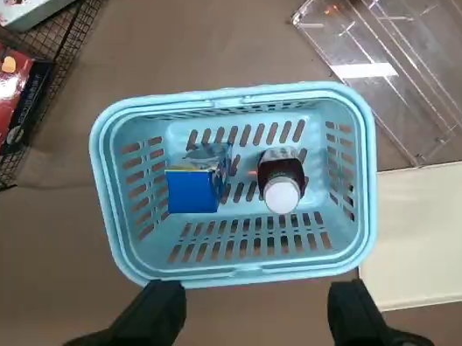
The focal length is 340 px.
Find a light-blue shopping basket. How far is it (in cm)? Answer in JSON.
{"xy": [232, 97], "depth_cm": 37.4}
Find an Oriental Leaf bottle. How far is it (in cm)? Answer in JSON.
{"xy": [282, 183], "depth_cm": 36.8}
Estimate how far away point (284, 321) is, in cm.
63.8
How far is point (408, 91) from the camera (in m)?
0.543
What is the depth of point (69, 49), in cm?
51.8
